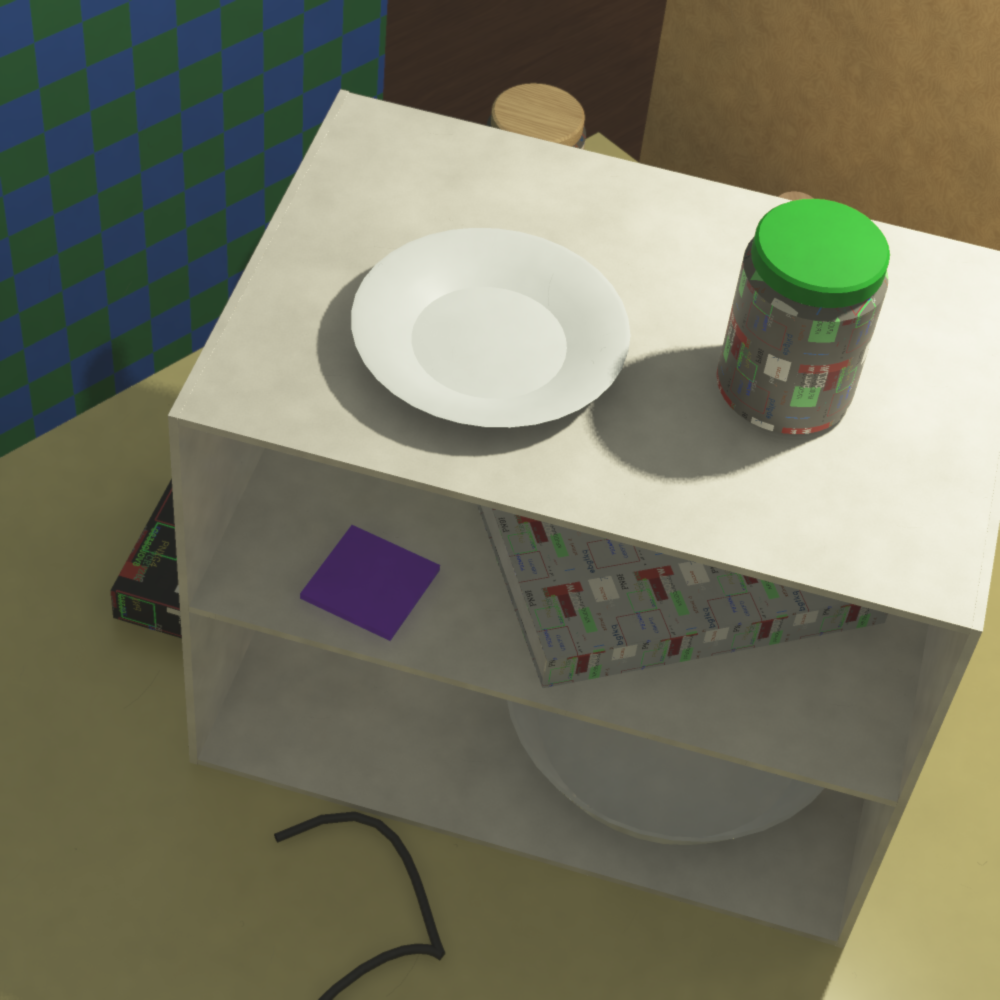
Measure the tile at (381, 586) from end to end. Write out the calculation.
Physical span ≈ 6.4 cm
Opposite edges: (325, 560), (416, 603)
Span in pixels = √((416 - 325)² + (603 - 560)²) = 101 px
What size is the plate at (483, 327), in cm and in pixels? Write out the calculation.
Physical span ≈ 15.9 cm
Opposite edges: (351, 327), (628, 327)
Span in pixels = 628 - 351 = 277 px
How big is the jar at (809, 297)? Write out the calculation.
Physical span ≈ 13.1 cm
Opposite edges: (778, 431), (832, 201)
Span in pixels = √((832 - 778)² + (431 - 201)²) = 236 px
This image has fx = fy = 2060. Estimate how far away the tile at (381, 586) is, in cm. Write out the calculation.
Depth = focal length × physical span / span in pixels = 2060 × 6.4 / 101 = 130.5 cm
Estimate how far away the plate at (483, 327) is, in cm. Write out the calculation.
Depth = focal length × physical span / span in pixels = 2060 × 15.9 / 277 = 118.2 cm
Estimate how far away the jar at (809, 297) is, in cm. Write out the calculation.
Depth = focal length × physical span / span in pixels = 2060 × 13.1 / 236 = 114.3 cm
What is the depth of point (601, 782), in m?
1.41
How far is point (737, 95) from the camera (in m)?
1.82
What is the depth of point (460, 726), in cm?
143.4
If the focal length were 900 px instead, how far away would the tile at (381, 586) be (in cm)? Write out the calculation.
Depth = focal length × physical span / span in pixels = 900 × 6.4 / 101 = 57.0 cm
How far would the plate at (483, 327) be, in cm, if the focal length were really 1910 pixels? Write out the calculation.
Depth = focal length × physical span / span in pixels = 1910 × 15.9 / 277 = 109.6 cm
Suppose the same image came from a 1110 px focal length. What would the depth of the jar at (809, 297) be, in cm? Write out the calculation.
Depth = focal length × physical span / span in pixels = 1110 × 13.1 / 236 = 61.6 cm
